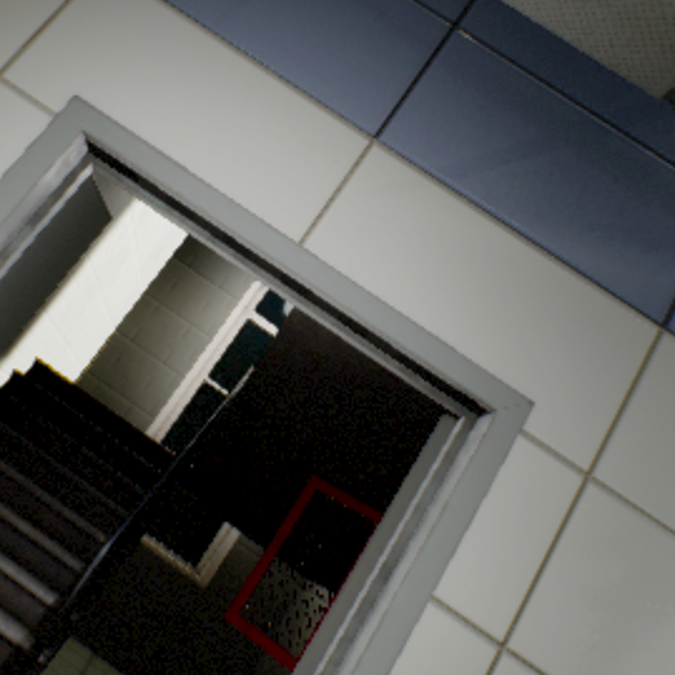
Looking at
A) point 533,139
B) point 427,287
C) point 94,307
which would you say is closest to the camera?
point 427,287

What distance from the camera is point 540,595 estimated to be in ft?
7.19

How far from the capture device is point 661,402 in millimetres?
2365

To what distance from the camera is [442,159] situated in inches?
94.5

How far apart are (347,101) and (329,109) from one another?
6 cm

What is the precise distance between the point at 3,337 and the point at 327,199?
3.78 feet

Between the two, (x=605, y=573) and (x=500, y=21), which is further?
(x=500, y=21)

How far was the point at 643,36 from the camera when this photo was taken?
2.39 meters

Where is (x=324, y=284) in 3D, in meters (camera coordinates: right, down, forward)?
(-0.04, -0.16, 2.21)

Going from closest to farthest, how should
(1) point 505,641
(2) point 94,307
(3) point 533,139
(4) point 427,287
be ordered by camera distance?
(1) point 505,641 < (4) point 427,287 < (3) point 533,139 < (2) point 94,307

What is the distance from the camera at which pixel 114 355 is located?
820 centimetres

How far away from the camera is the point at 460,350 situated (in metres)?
2.29

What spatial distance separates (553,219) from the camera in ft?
7.96

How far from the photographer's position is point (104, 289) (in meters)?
6.86

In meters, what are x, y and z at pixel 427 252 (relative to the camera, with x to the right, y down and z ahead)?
(0.26, -0.26, 2.33)

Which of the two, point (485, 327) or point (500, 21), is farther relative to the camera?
point (500, 21)

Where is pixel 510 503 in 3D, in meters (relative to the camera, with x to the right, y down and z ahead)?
(0.45, 0.42, 2.22)

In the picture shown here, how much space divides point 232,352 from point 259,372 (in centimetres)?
333

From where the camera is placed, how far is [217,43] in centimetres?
234

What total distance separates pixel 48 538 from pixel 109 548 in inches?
52.8

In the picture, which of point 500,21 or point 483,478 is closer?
point 483,478

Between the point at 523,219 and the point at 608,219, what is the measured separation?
27 cm

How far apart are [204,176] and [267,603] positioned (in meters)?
6.49
